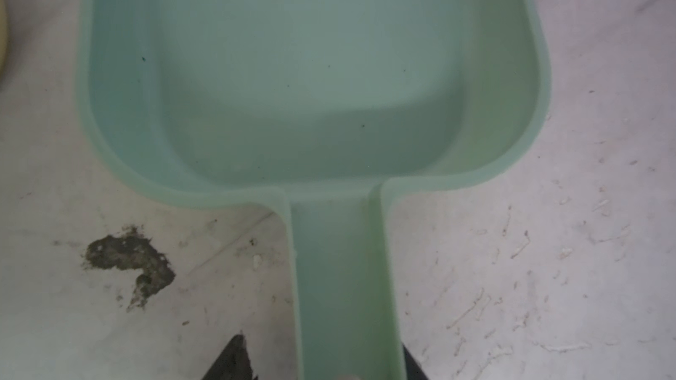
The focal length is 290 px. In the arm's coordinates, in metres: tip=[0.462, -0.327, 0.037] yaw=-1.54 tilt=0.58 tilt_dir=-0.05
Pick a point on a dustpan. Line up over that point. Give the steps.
Dustpan: pixel (314, 74)
Where the gripper would land: (315, 356)
Error right in the image ≈ 0.001 m
Error up in the image ≈ 0.096 m
Image right, in the arm's axes = (cos(yaw), sin(yaw)) = (cos(-1.54), sin(-1.54)) = (0.031, -1.000)
Image up, in the arm's axes = (-sin(yaw), cos(yaw)) = (1.000, 0.031)
Move = error right · image right + error up · image up = 0.001 · (0.031, -1.000) + 0.096 · (1.000, 0.031) = (0.096, 0.002) m
Goal = tip + move = (0.462, -0.327) + (0.096, 0.002) = (0.558, -0.325) m
Length of the move = √(0.096² + 0.002²) = 0.096 m
Lined up already (within 0.02 m)? 0.096 ≥ 0.02, so no
